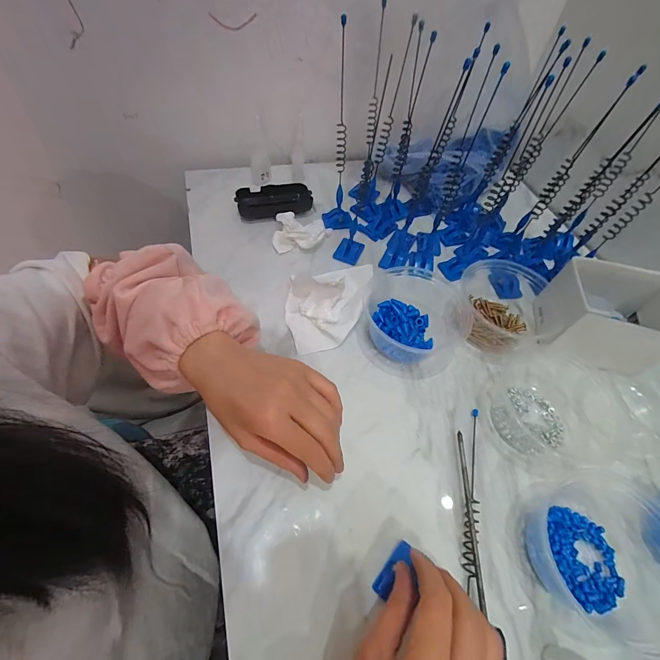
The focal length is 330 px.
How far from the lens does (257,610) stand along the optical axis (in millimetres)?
237

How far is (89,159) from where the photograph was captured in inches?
20.44

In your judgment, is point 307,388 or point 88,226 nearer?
point 307,388

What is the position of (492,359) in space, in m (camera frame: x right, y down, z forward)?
(0.191, 0.037, 0.384)

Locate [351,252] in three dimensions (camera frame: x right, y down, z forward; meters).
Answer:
(0.030, -0.105, 0.457)

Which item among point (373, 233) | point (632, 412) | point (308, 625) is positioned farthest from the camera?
point (373, 233)

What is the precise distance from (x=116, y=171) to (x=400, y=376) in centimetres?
55.4

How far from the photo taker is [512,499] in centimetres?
29.9

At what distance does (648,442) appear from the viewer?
0.335 m

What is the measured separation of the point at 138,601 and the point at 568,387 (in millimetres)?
472

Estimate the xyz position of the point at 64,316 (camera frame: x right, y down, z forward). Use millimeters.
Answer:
(-244, -11, 303)

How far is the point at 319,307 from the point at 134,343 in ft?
0.650

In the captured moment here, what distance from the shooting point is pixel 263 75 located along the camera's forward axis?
22.08 inches

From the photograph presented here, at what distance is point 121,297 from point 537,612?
0.429 m

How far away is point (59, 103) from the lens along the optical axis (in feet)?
1.387

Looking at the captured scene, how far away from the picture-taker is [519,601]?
252 millimetres

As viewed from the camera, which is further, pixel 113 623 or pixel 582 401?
pixel 582 401

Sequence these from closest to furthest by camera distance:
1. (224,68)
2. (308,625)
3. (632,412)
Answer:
(308,625) → (632,412) → (224,68)

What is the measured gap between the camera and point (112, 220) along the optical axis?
0.648m

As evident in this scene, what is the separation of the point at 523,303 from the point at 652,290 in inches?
5.15

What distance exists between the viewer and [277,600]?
241 millimetres

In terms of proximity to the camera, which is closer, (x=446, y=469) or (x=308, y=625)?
(x=308, y=625)

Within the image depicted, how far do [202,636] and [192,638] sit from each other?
0.094 feet
